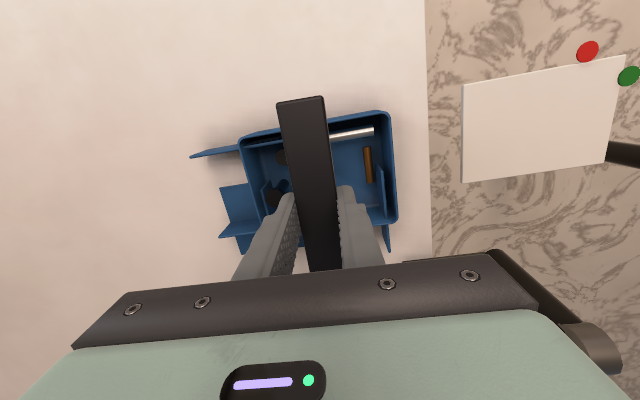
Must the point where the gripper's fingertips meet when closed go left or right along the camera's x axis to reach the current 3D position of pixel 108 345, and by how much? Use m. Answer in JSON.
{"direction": "left", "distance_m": 0.051}

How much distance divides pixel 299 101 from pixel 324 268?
11.4cm

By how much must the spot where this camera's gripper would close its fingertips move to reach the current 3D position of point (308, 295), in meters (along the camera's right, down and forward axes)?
(-0.002, 0.022, -0.119)

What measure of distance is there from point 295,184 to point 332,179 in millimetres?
24

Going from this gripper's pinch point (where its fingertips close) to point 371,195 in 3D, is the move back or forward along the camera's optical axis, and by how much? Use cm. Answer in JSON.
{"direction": "forward", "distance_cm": 18.9}

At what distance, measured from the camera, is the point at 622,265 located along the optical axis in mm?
1243

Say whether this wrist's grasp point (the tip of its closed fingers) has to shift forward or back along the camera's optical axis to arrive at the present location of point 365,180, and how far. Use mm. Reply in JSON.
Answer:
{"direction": "forward", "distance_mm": 181}

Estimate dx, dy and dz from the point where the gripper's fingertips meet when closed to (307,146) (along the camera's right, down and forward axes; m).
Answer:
(-0.007, -0.035, -0.033)

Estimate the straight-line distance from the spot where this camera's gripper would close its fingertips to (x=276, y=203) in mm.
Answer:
145

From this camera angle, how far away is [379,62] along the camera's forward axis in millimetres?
315

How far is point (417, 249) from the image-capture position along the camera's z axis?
406 mm

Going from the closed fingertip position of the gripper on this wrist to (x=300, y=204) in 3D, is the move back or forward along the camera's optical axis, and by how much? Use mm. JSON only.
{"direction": "back", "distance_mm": 19}

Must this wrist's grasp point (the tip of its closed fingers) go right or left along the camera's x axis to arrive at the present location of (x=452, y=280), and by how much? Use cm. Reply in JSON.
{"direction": "right", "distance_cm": 3.4}

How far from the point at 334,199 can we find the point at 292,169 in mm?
33

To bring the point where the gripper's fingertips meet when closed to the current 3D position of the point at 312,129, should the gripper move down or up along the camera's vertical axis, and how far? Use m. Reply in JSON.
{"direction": "up", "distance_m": 0.045}

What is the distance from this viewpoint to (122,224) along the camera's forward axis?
1.375ft

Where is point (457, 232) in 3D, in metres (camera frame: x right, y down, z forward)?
(0.663, 0.157, 1.227)

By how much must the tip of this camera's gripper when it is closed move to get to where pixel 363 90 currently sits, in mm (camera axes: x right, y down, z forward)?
(57, -144, 142)

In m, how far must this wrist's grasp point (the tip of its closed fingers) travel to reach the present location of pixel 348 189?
0.027

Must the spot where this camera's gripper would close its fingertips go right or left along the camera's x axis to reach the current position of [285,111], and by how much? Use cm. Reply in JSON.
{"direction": "left", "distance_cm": 1.9}
